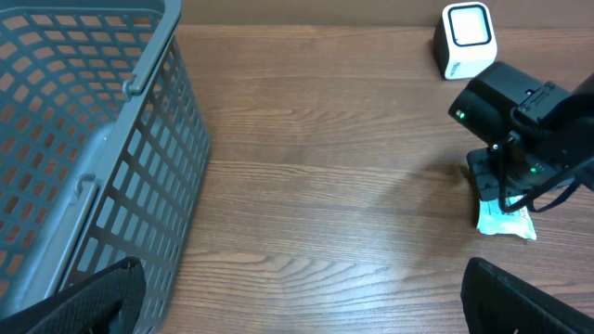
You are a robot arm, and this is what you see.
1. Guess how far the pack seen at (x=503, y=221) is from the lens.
44.7 cm.
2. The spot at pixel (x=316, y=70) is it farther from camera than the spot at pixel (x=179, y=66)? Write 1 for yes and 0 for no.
1
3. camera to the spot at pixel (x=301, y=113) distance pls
58.7 cm.
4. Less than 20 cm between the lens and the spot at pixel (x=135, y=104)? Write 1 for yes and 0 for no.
0
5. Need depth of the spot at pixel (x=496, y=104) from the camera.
28.8 cm.
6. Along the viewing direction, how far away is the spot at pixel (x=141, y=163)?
32.6 cm.
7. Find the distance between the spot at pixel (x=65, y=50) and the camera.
44.5 cm.
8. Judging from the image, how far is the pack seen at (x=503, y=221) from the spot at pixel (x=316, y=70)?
43.5 cm.
